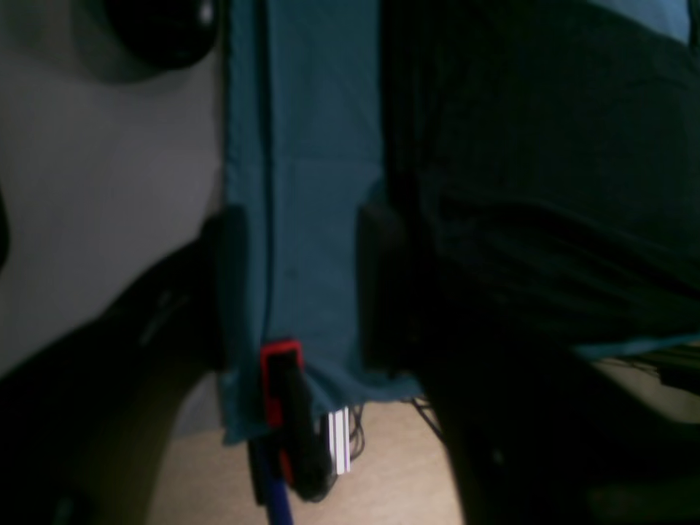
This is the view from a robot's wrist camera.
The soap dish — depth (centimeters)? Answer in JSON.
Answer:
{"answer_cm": null}
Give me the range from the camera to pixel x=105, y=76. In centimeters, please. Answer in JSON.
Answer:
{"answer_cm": 21.8}
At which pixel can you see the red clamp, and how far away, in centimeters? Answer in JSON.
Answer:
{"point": [281, 378], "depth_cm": 24.3}
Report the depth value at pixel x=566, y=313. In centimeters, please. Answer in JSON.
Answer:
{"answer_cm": 39.5}
